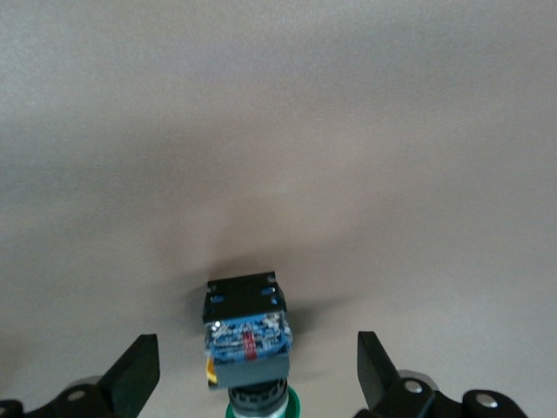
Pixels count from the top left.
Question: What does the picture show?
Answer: It shows a small black and blue boxy object between two black gripper fingers, against a smooth grey surface.

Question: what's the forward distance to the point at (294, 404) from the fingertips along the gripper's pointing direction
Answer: 5mm

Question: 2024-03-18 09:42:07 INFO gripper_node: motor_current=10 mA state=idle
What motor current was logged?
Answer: The logged motor current was 10 mA.

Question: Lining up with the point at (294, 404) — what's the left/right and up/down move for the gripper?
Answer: right: 17mm; down: 37mm

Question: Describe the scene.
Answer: A small boxy object with a black top and a blue patterned side sits on a plain grey surface, above a dark ring and a green rounded part at the bottom edge. Two black gripper fingers with metal screws reach in from the lower left and lower right. The rest of the surface is empty, with soft shadows and reflections.

